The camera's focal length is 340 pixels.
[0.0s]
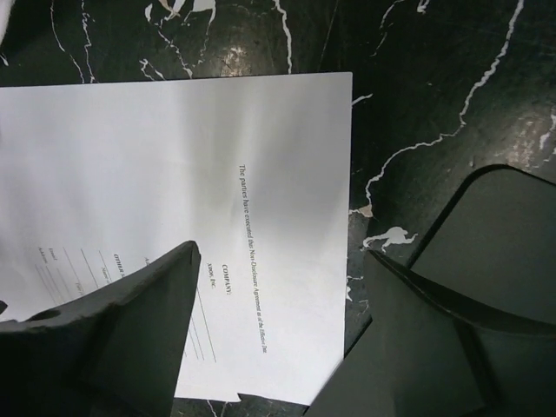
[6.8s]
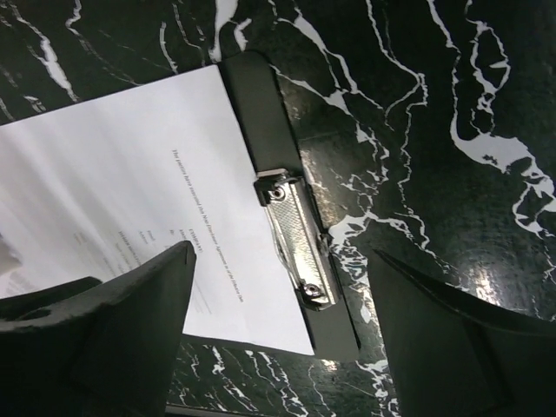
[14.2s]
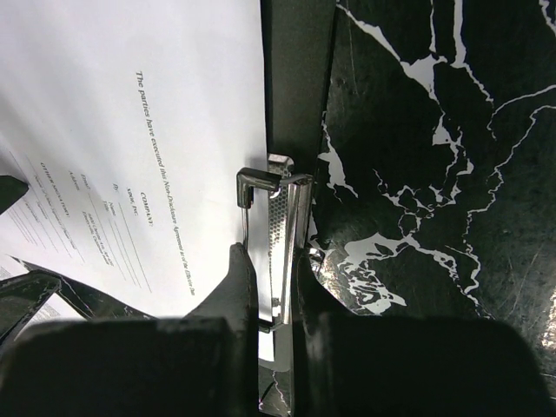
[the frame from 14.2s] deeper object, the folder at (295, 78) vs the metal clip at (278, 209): metal clip
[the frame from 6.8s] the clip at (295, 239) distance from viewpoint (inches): 8
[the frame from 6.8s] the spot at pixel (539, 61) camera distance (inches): 5
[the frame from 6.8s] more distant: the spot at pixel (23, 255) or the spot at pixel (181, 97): spot at pixel (23, 255)
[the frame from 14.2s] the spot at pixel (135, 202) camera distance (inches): 7
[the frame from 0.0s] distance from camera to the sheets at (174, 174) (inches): 7
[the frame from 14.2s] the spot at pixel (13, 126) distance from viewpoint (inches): 7
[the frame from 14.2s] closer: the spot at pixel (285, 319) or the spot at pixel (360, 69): spot at pixel (360, 69)
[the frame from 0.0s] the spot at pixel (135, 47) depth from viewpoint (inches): 6
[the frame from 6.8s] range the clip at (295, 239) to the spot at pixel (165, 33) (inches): 5
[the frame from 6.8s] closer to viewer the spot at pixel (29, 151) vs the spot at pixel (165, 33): spot at pixel (165, 33)
